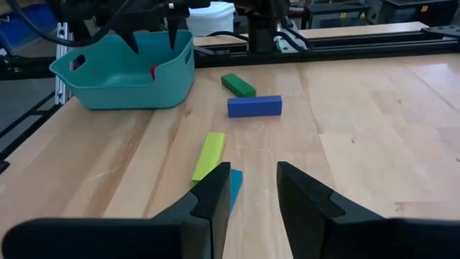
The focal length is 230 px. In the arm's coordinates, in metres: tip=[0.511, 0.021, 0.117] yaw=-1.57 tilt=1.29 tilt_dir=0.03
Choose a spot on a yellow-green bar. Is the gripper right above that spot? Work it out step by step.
Yellow-green bar: pixel (208, 162)
Where the gripper would land: below the image
Gap right in the image ≈ -0.048 m
Gap up in the image ≈ 0.110 m
Image right, in the arm's axes = (cos(yaw), sin(yaw)) = (cos(-1.57), sin(-1.57)) = (0.001, -1.000)
Image up, in the arm's axes = (-sin(yaw), cos(yaw)) = (1.000, 0.001)
Move = gap right * image right + gap up * image up = -0.048 * (0.001, -1.000) + 0.110 * (1.000, 0.001) = (0.110, 0.048) m
Target = tip + move = (0.511, 0.021) + (0.110, 0.048) = (0.621, 0.069) m
Distance to move = sqrt(0.110^2 + 0.048^2) = 0.120 m
Lined up (within 0.02 m)? 0.120 >= 0.02, so no
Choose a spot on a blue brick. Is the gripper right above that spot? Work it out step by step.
Blue brick: pixel (261, 105)
Where the gripper would land: below the image
Gap right in the image ≈ 0.020 m
Gap up in the image ≈ 0.205 m
Image right, in the arm's axes = (cos(yaw), sin(yaw)) = (cos(-1.57), sin(-1.57)) = (0.001, -1.000)
Image up, in the arm's axes = (-sin(yaw), cos(yaw)) = (1.000, 0.001)
Move = gap right * image right + gap up * image up = 0.020 * (0.001, -1.000) + 0.205 * (1.000, 0.001) = (0.205, -0.020) m
Target = tip + move = (0.511, 0.021) + (0.205, -0.020) = (0.716, 0.001) m
Distance to move = sqrt(0.205^2 + (-0.020)^2) = 0.206 m
Lined up (within 0.02 m)? 0.206 >= 0.02, so no
